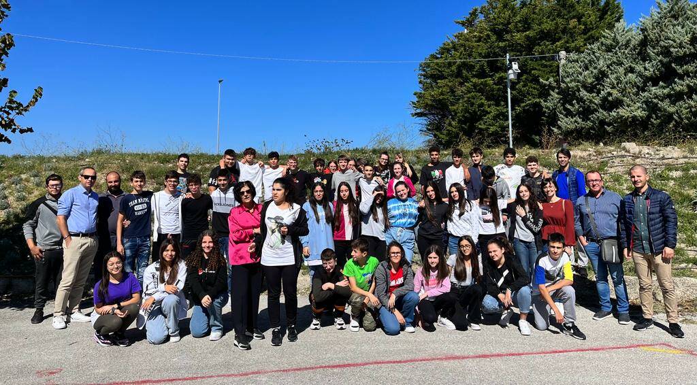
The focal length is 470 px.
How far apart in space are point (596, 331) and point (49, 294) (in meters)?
7.88

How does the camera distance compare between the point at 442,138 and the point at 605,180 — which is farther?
the point at 442,138

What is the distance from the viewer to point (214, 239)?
18.1 feet

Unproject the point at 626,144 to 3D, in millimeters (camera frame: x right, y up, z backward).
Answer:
(8787, 1517, -14750)

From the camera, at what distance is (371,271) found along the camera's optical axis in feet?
19.1

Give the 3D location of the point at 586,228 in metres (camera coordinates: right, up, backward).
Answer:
(3.17, -0.48, -6.22)

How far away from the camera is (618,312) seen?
5910 millimetres

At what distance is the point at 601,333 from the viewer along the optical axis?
534 cm

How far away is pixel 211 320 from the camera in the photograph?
5.31 metres

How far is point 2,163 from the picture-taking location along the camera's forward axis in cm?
1441

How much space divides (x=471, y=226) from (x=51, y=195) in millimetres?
5657

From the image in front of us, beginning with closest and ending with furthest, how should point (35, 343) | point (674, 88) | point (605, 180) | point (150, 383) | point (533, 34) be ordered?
point (150, 383) → point (35, 343) → point (605, 180) → point (674, 88) → point (533, 34)

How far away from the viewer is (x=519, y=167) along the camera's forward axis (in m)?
7.75

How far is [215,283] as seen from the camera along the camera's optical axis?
5.38 m

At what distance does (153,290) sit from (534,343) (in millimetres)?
4267

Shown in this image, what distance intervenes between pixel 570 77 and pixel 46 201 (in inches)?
751

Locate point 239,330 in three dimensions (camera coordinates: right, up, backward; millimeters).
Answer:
(-1152, -1470, -4953)

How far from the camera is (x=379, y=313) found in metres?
5.55

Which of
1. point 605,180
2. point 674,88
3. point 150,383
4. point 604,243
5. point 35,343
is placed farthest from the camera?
point 674,88

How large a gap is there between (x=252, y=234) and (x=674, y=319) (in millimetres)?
4857

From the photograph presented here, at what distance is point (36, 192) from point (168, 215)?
811cm

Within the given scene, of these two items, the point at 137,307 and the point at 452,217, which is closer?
the point at 137,307

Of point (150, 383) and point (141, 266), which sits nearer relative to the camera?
point (150, 383)
